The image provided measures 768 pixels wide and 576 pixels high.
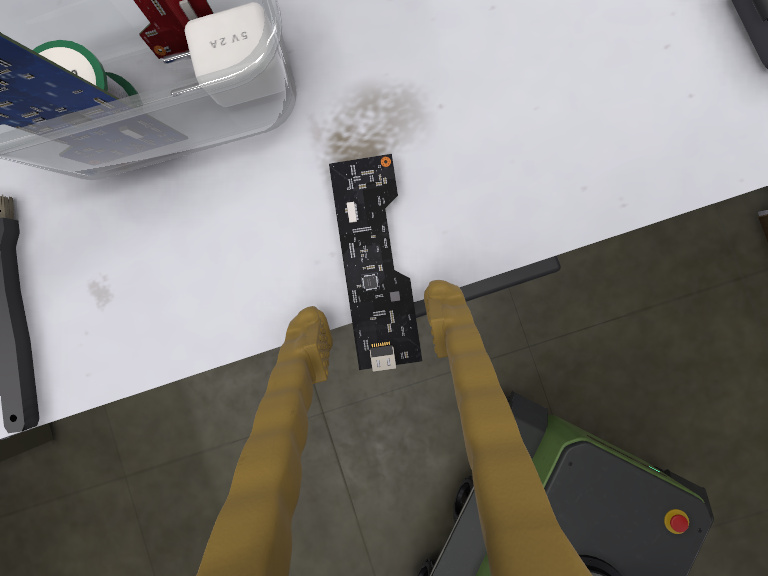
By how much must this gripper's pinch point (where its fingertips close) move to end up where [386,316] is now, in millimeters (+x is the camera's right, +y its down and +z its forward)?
(5, 1, 16)

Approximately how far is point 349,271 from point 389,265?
2.3 centimetres

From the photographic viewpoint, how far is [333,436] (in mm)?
937

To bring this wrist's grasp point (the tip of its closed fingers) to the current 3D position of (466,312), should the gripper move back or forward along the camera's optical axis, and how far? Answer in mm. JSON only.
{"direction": "back", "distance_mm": 36}

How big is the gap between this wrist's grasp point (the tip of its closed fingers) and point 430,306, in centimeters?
3.5

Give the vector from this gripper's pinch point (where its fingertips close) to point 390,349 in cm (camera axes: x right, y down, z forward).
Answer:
(0.7, 1.9, 1.3)

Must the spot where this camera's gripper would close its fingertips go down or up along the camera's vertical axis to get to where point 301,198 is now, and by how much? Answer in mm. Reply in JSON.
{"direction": "up", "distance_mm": 67}

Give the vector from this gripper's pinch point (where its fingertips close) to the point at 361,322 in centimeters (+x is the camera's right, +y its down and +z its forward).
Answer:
(-0.9, 0.4, 1.6)

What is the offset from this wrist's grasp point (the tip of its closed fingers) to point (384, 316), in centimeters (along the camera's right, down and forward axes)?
(0.4, 0.1, 1.6)

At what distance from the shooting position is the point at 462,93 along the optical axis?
0.191 m

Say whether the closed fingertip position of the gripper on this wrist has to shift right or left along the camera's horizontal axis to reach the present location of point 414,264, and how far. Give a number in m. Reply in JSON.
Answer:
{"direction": "right", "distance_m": 0.021}

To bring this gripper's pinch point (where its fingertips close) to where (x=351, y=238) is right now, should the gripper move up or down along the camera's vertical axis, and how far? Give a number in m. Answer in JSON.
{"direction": "up", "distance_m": 0.043}

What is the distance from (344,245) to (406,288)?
0.043 metres

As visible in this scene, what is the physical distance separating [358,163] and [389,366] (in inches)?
4.53

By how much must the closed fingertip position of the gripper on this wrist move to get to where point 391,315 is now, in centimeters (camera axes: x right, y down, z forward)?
(0.8, 0.0, 1.5)

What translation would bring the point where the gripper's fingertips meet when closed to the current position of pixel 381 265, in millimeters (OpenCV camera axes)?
(2, -28, 15)

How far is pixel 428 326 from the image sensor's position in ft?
3.064

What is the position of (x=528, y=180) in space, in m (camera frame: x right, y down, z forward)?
(0.081, -0.061, 0.189)

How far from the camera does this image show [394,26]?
0.194 m

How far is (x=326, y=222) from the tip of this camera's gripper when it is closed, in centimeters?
6.4
